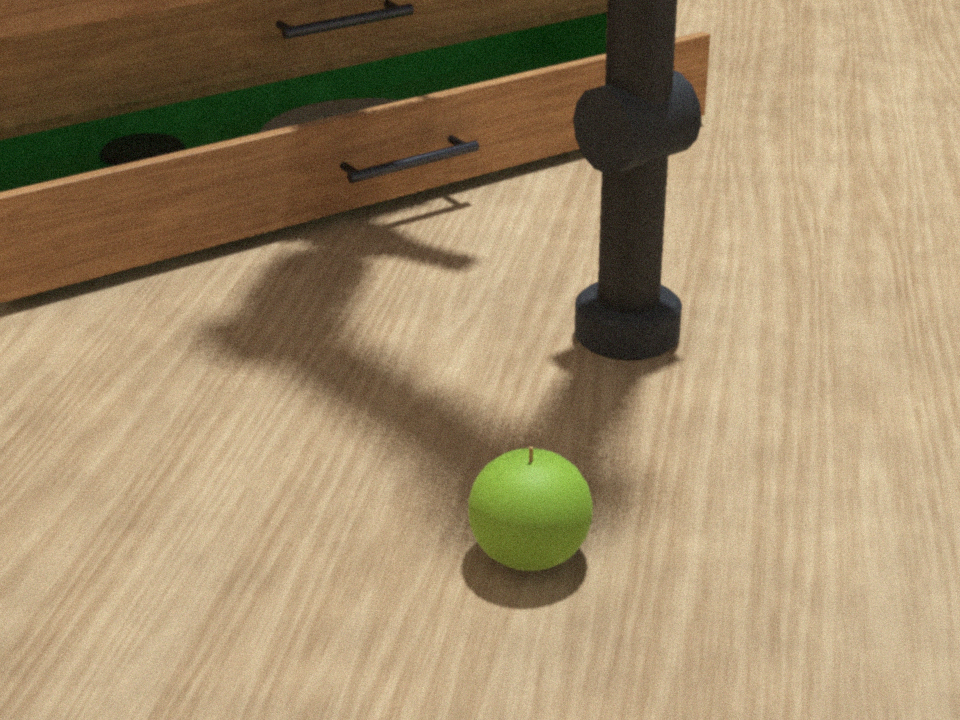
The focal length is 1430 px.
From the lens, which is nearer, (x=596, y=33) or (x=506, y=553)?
(x=506, y=553)

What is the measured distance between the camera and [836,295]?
1.234 metres

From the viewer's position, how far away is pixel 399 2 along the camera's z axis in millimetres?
1440

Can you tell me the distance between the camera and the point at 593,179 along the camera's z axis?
4.806ft

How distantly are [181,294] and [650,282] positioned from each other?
1.357ft

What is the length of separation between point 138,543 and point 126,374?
0.227 meters

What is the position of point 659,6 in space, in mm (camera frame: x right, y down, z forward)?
(128, -251, 1014)

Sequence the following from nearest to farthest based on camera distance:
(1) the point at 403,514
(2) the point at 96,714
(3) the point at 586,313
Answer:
(2) the point at 96,714
(1) the point at 403,514
(3) the point at 586,313

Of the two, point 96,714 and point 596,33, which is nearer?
point 96,714

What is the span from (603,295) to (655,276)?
44mm

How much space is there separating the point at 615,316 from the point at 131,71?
51.7 cm

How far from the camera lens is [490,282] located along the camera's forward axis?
1.262 meters

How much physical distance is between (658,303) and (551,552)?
0.332 metres

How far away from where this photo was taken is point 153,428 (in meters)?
1.057

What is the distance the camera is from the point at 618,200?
109.0cm

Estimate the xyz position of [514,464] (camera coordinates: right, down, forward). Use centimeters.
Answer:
(2.1, 6.5, 88.3)

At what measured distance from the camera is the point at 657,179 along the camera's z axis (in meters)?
1.083

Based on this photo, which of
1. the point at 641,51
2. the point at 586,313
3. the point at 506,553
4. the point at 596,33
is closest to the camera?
the point at 506,553

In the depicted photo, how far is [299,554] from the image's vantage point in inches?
36.35

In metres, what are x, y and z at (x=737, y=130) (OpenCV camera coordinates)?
(0.286, -0.255, 1.583)

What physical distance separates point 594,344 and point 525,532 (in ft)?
1.003

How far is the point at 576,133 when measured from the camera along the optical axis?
3.564 feet
